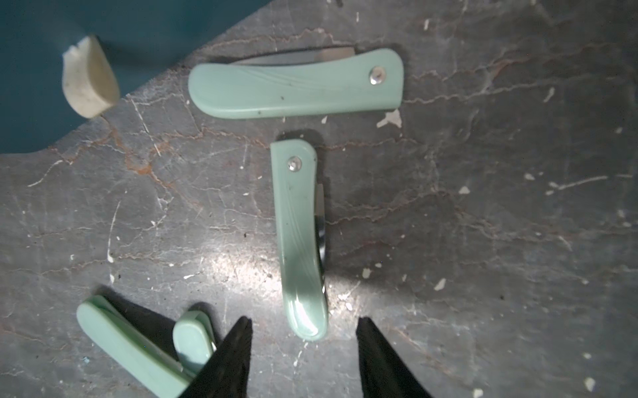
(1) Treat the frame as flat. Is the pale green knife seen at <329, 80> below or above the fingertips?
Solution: above
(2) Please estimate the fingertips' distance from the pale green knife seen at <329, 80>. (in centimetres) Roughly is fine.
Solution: 10 cm
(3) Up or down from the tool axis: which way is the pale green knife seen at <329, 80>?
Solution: up
